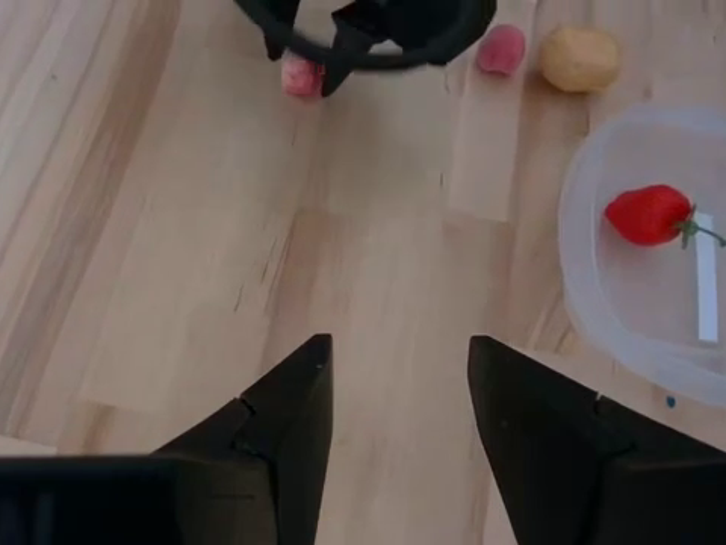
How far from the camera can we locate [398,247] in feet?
1.019

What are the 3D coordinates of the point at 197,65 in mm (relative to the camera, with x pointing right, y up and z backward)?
(-116, 144, -339)

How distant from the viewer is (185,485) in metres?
0.035

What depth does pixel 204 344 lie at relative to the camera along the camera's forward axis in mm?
280

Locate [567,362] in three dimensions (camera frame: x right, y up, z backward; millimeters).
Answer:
(124, -55, -297)

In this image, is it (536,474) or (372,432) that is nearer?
(536,474)

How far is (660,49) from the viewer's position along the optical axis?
0.387m

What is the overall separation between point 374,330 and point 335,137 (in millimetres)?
135

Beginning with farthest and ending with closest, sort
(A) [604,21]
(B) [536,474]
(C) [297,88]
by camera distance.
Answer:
(A) [604,21]
(C) [297,88]
(B) [536,474]

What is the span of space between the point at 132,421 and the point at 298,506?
0.752ft

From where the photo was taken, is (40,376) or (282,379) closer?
(282,379)

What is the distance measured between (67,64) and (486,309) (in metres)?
0.324

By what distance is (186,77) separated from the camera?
1.100 feet

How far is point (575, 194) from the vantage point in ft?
1.007

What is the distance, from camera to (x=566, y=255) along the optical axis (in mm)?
299

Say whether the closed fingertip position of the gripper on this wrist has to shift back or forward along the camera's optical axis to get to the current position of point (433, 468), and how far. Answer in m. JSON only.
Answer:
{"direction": "forward", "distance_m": 0.162}

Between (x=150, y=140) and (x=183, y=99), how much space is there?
1.47 inches

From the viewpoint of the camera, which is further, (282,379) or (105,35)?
(105,35)

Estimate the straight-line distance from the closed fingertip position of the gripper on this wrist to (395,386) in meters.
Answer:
0.180

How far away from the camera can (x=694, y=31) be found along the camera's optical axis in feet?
1.301

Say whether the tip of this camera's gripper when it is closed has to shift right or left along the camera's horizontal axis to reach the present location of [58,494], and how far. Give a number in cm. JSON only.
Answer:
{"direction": "left", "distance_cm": 3.0}

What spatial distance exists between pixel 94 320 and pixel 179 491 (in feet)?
0.928

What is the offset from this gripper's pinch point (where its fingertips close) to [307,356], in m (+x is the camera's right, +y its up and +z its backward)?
(-0.019, 0.004, 0.016)

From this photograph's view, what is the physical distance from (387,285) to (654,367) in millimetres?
165

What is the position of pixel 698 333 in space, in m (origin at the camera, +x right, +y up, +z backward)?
(0.213, -0.039, -0.310)

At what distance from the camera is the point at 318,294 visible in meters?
0.296

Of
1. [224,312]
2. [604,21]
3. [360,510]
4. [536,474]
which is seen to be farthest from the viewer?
[604,21]
